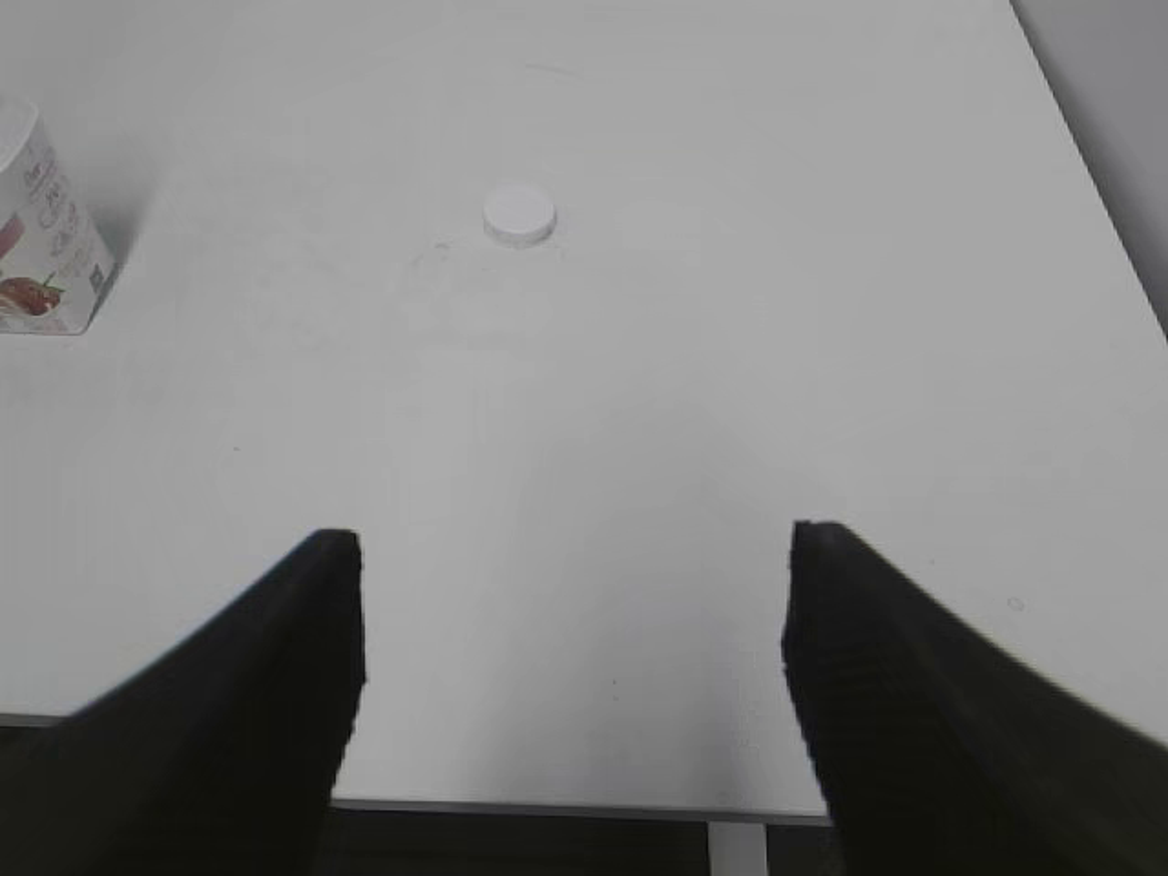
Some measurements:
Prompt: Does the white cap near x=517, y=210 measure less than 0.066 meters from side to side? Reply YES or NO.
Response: YES

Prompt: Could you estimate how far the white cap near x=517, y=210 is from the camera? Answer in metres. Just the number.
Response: 0.466

